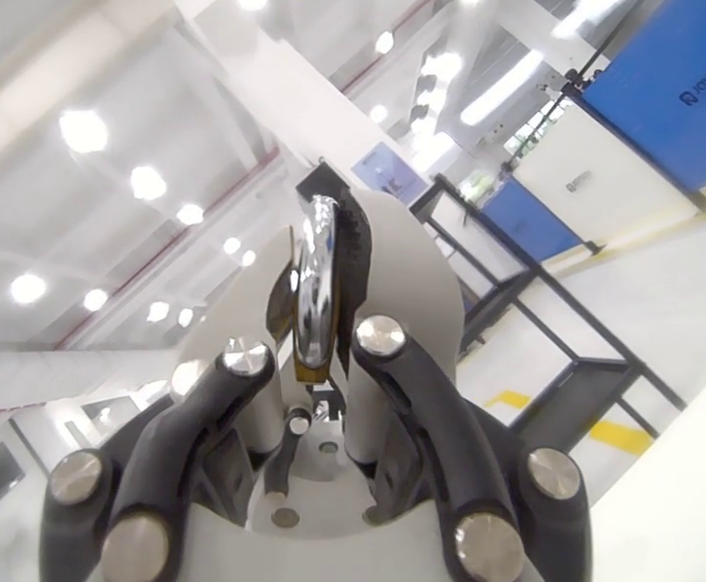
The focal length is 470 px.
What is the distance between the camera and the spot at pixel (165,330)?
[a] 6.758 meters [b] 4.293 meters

[a] 6.758 meters

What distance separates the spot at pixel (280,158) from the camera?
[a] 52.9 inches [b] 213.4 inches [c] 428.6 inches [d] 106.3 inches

[b] 213.4 inches

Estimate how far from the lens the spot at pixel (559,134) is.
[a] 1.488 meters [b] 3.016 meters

[b] 3.016 meters

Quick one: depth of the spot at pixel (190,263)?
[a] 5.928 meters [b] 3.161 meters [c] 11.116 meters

[a] 5.928 meters

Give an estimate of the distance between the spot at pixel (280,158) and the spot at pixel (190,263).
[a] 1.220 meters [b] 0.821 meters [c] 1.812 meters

[c] 1.812 meters

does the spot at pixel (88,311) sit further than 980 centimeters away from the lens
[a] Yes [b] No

[b] No

